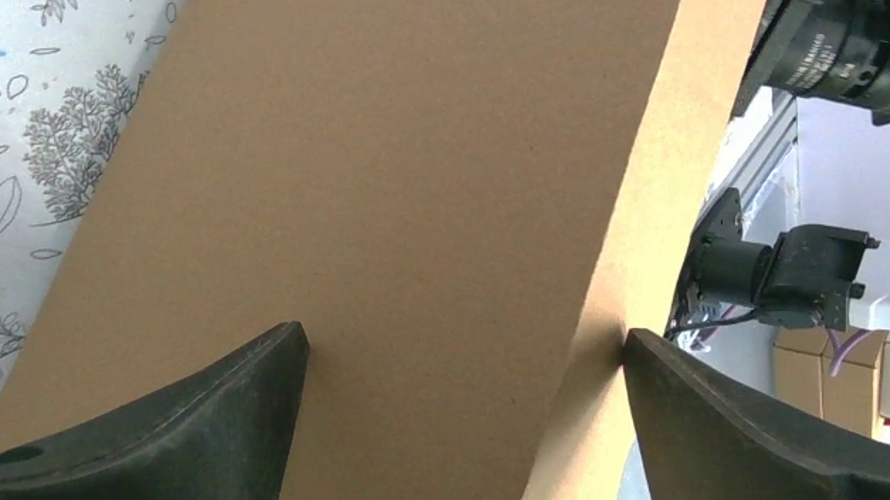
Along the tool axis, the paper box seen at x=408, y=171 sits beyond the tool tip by 1 in.
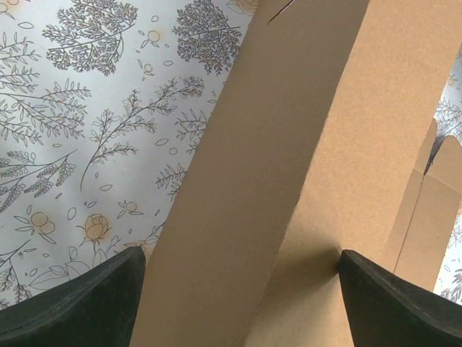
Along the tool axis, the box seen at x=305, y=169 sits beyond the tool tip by 1 in.
